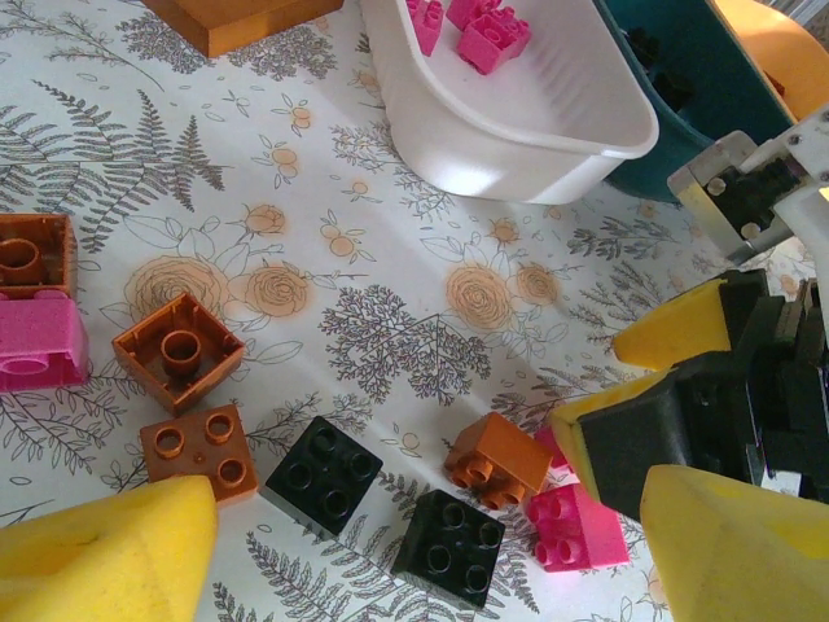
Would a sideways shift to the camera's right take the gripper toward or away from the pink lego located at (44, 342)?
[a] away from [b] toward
a
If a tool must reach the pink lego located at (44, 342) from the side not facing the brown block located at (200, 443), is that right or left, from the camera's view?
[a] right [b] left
b
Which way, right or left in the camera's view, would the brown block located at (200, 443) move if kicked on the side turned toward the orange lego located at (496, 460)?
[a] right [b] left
b
